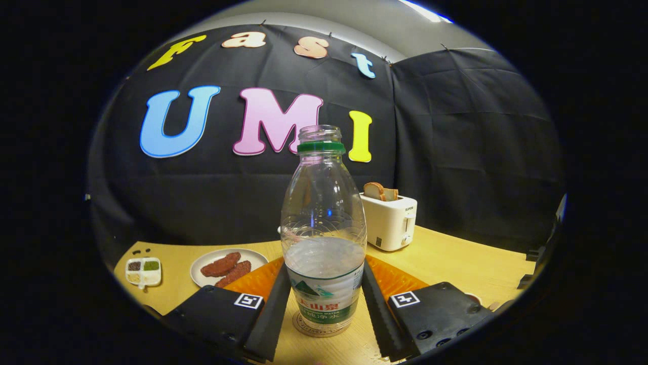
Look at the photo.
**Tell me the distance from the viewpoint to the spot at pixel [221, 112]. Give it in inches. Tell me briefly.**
Maybe 15.8 inches.

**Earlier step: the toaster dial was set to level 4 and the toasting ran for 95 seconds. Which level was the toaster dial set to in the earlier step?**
The toaster dial was set to level 4.

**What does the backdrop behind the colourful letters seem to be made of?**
It seems to be made of black fabric.

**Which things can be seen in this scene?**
There is a clear bottle, a toaster with bread, a plate of brownish-red food, a small sectioned dish, a table, gripper fingers and colourful letters on a dark backdrop.

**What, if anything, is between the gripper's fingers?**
A clear, open-topped bottle with a green ring at its neck is between the fingers.

